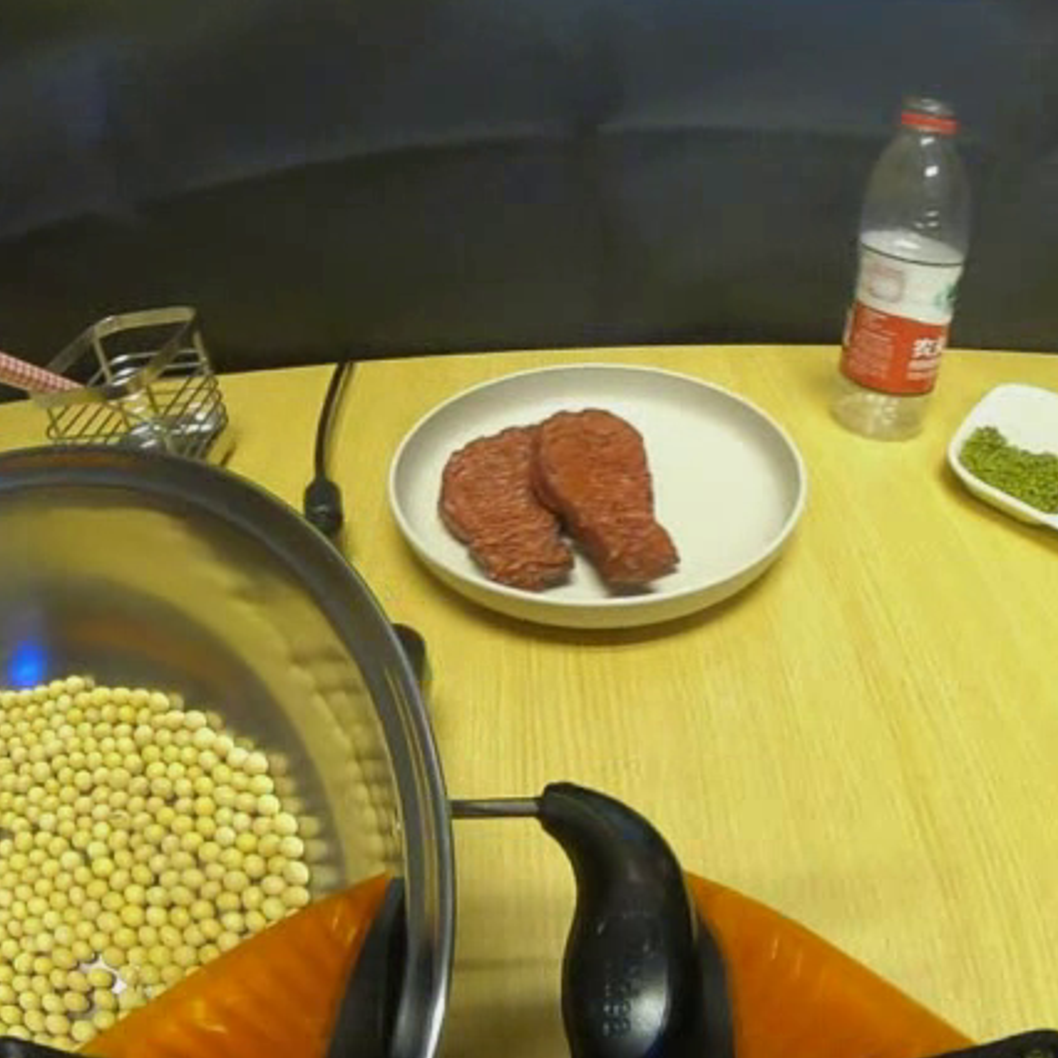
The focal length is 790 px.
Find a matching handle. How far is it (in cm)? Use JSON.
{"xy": [632, 959], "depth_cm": 9.9}
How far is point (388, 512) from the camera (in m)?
0.418
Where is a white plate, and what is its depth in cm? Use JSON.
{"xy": [718, 450], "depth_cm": 42.6}
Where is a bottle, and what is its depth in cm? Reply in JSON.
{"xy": [917, 185], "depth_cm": 33.8}
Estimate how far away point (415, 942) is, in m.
0.110
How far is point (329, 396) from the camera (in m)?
0.492
